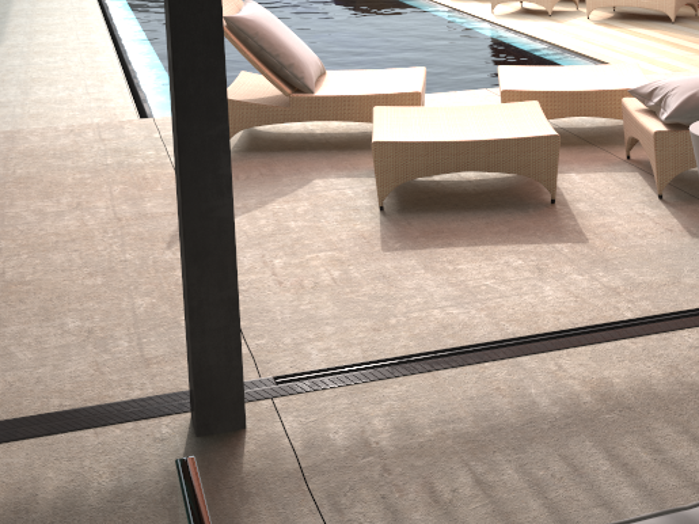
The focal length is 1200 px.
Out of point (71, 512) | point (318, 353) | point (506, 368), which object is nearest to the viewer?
point (71, 512)

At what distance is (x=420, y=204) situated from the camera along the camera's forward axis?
16.5 ft

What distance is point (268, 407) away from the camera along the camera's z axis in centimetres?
328

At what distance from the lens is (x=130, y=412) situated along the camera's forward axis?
331 cm

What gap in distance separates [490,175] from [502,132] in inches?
16.7

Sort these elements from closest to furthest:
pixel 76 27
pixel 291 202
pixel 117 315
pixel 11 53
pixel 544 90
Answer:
pixel 117 315 → pixel 291 202 → pixel 544 90 → pixel 11 53 → pixel 76 27

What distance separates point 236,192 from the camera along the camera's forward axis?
5.35 metres

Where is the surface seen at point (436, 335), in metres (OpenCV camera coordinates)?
(0.27, 0.22, 3.71)

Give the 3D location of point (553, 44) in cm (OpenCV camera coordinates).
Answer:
(186, -198, 1079)

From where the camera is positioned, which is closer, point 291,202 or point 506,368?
point 506,368

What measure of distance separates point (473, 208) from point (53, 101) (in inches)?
197

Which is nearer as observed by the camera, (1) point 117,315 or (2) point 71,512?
(2) point 71,512

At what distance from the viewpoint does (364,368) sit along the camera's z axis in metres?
3.48

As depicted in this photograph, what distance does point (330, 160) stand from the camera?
19.0ft

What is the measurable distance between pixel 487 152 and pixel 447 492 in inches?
90.3

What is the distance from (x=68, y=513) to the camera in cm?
285

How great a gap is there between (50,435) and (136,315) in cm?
84

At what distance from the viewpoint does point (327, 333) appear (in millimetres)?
3785

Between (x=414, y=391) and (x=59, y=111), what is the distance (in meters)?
5.96

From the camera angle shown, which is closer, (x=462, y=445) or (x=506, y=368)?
(x=462, y=445)

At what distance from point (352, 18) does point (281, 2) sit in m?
1.94

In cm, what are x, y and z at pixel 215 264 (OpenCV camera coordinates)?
(-32, 0, 302)

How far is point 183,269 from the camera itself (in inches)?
120
